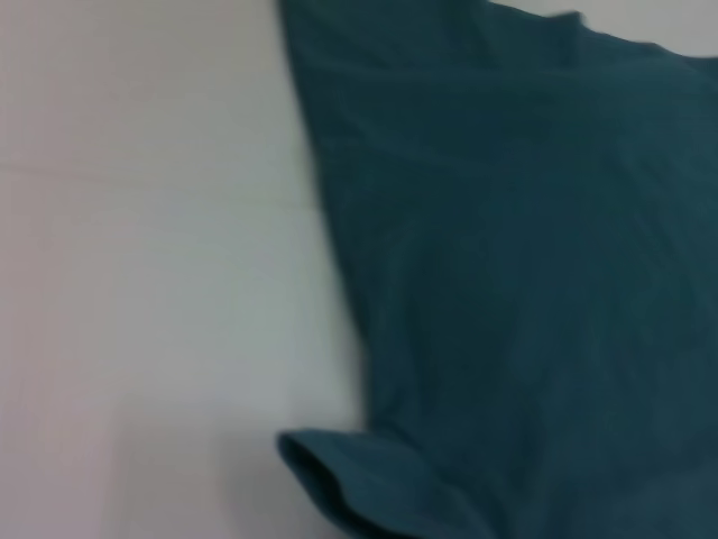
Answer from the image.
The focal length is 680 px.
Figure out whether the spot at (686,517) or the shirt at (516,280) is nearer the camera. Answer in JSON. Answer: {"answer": "spot at (686,517)"}
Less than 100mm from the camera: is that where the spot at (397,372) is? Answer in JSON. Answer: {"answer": false}
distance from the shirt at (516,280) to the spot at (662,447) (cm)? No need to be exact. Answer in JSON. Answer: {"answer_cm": 11}
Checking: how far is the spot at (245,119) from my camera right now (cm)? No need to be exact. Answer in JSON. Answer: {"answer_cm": 39}
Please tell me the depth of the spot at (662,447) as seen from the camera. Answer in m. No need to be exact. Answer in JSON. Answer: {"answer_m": 0.35}
